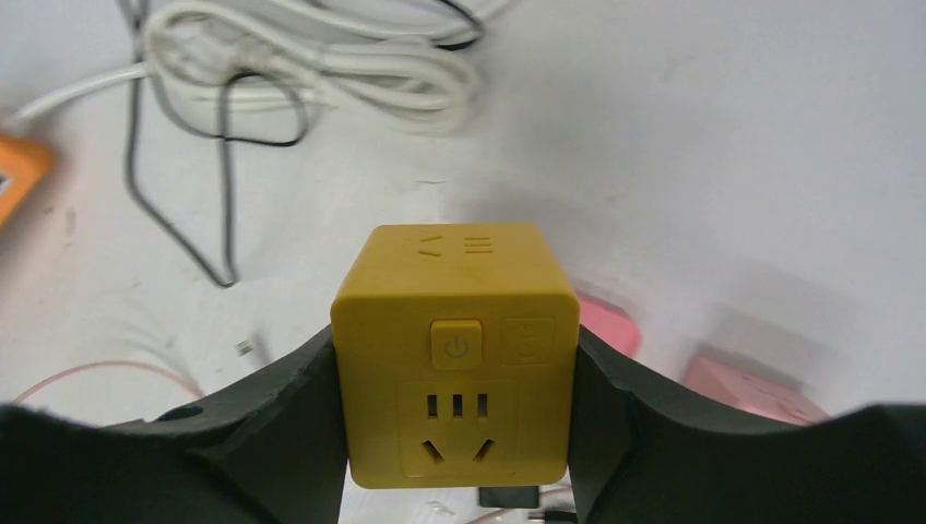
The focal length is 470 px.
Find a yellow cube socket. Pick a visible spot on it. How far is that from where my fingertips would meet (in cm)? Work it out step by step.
Where the fingertips would meet: at (458, 321), depth ≈ 14.9 cm
Yellow cube socket: at (456, 328), depth ≈ 10.5 cm
Forward = object depth - fingertip depth = 10.5 - 14.9 = -4.4 cm
Right of the fingertips ≈ 0.0 cm
Down from the fingertips ≈ -0.4 cm
Total distance = sqrt(forward^2 + right^2 + down^2) = sqrt((-4.4)^2 + 0.0^2 + (-0.4)^2) = 4.4 cm
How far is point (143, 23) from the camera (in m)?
0.252
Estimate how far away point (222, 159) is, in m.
0.262
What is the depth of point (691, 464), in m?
0.058
